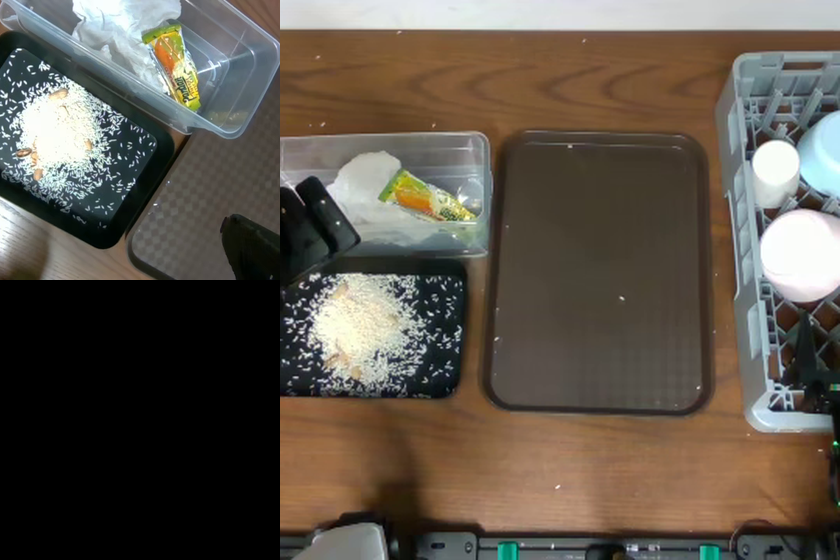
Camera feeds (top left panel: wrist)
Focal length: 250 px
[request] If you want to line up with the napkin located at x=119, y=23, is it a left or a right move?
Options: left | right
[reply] right
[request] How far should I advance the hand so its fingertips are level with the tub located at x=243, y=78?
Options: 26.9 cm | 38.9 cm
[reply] 26.9 cm
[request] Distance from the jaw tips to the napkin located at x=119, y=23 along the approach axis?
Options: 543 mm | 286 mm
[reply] 286 mm
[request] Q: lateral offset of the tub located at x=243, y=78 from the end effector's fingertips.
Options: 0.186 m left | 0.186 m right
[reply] 0.186 m right
